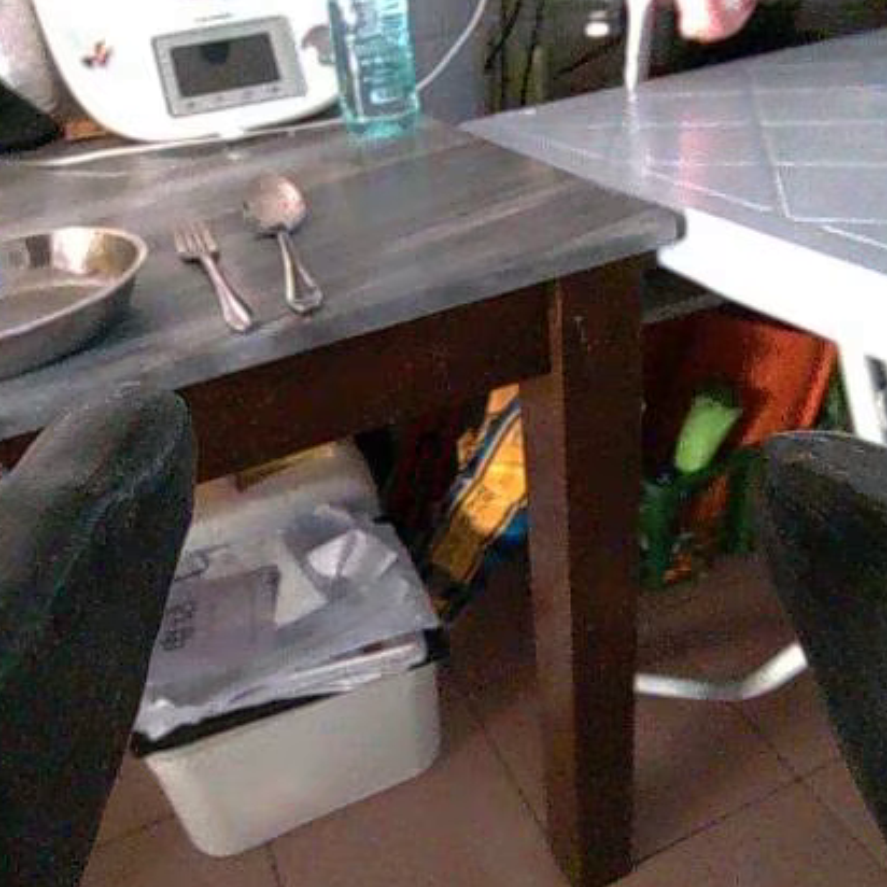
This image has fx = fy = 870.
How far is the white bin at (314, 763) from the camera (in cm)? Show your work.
Real span ≈ 29.1 cm
Edges: (174, 809), (438, 724)
Span in pixels = √((438 − 174)² + (809 − 724)²) = 277 px
Depth = focal length × real span / span in pixels = 870 × 29.1 / 277 = 91.4 cm
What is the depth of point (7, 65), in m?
0.877
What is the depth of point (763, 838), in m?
0.897
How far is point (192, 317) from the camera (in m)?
0.459
